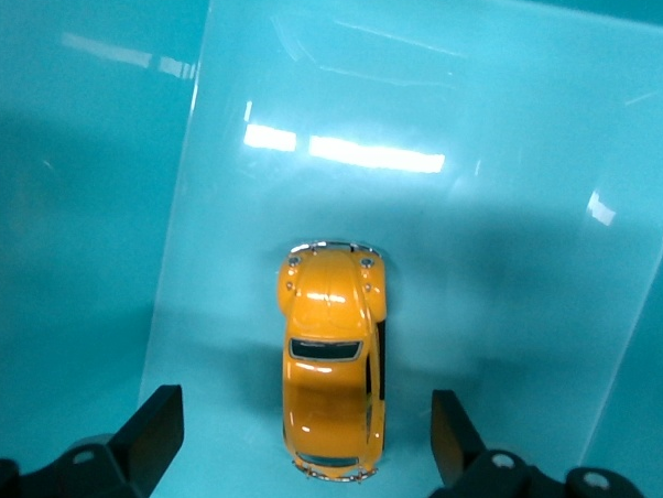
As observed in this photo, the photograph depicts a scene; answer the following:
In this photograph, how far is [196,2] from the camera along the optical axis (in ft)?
0.625

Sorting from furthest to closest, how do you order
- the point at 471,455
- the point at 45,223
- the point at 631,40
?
the point at 631,40 → the point at 45,223 → the point at 471,455

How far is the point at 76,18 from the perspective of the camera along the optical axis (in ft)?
0.444

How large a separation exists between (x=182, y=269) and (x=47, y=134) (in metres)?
0.096

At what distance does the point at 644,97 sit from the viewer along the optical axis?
17.3 centimetres

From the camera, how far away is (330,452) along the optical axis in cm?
18.0

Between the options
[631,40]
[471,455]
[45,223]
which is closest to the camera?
[471,455]

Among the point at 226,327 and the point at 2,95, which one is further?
the point at 226,327

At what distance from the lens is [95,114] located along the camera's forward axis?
152 millimetres

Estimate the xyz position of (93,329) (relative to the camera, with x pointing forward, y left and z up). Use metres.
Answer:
(0.181, 0.101, -0.034)

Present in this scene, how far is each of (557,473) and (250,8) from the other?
26.1 centimetres

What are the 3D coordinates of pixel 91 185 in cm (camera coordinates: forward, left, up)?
(15.9, 8.9, 2.4)

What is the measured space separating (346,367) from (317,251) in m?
0.053

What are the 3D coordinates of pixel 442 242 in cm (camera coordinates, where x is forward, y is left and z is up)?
(19.7, -5.1, 0.3)

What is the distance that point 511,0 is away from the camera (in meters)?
0.176

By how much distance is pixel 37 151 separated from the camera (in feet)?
0.439

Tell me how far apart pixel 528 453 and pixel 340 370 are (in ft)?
0.346

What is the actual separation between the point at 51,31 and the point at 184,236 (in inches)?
4.19

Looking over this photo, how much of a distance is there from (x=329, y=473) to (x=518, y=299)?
0.116 meters

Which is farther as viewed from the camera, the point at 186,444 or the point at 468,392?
the point at 186,444

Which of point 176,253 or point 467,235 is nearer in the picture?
point 467,235

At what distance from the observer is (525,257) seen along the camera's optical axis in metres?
0.190

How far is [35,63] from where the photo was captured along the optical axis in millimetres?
126
